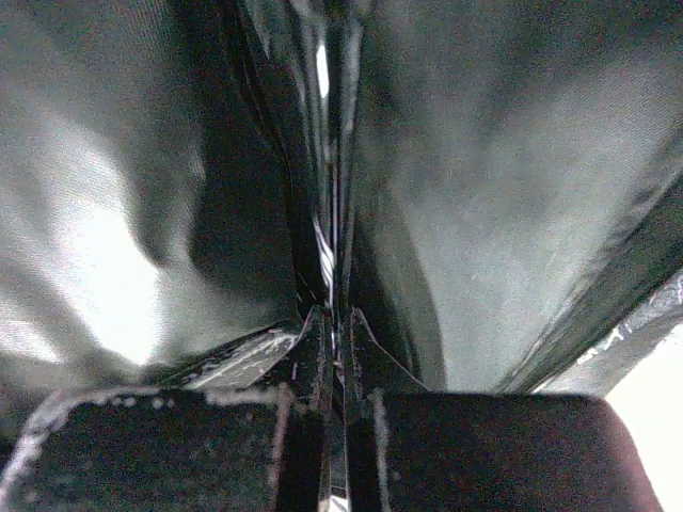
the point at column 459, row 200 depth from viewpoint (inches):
5
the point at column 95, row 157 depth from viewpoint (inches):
5
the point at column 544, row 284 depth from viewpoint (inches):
6
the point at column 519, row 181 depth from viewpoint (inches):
5
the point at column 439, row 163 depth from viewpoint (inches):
5
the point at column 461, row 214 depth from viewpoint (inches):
5
